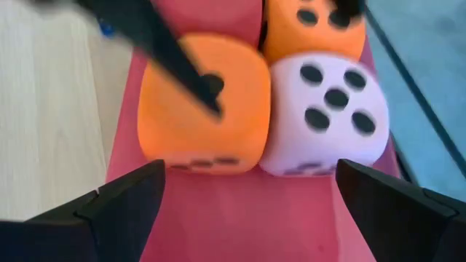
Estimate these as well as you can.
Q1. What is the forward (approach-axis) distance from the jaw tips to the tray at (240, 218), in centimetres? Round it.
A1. The fingertips would come level with the tray at (240, 218) after a forward move of 6 cm.

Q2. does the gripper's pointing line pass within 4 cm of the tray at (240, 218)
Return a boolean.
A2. False

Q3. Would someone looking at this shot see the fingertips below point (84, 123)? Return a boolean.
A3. True.

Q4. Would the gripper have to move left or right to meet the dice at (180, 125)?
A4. Compared with the jaws, the dice at (180, 125) is off to the left.

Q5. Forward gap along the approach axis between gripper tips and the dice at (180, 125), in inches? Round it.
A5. The remaining forward travel before the fingers are even with the dice at (180, 125) is 1 in.

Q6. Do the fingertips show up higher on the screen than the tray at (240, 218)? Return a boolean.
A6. True.

